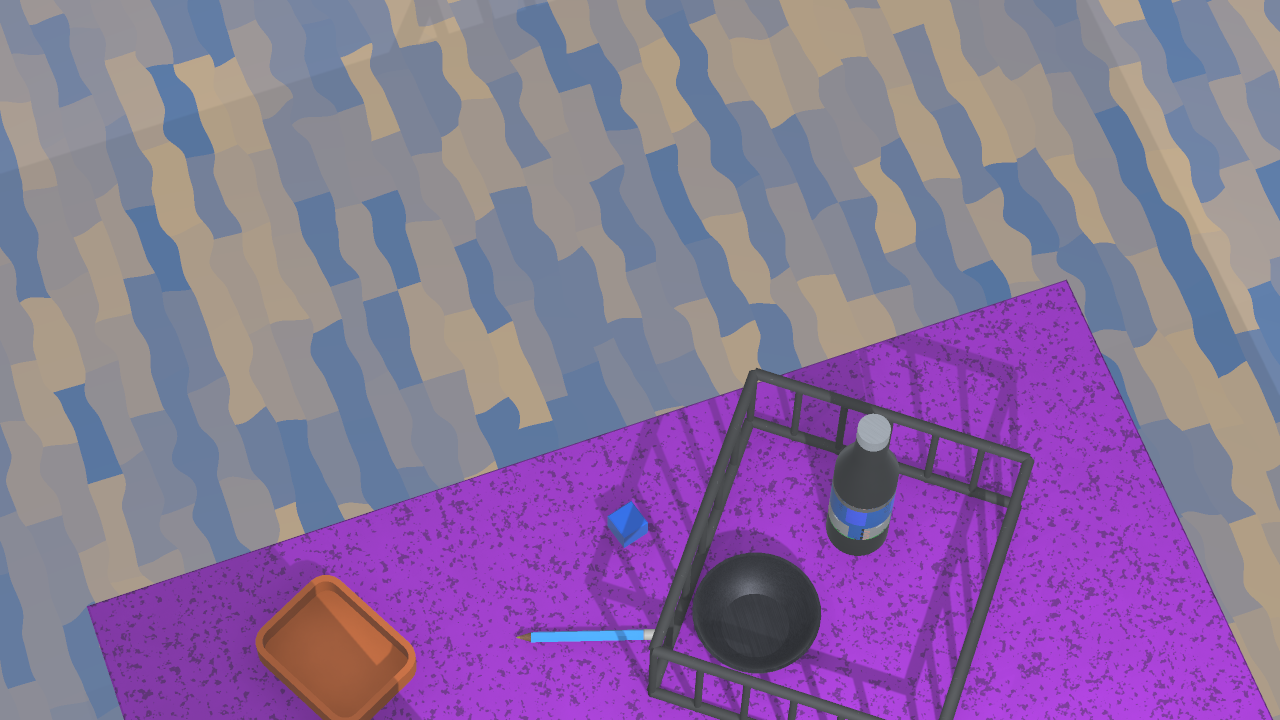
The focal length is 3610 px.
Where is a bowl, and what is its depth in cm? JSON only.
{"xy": [756, 612], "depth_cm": 342.9}
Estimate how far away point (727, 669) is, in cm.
328.0
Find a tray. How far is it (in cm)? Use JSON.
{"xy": [336, 652], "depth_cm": 340.7}
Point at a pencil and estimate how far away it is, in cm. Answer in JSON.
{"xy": [588, 635], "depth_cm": 341.1}
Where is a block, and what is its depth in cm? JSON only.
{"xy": [627, 524], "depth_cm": 344.0}
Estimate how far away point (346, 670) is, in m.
3.400
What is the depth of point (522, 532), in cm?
346.5
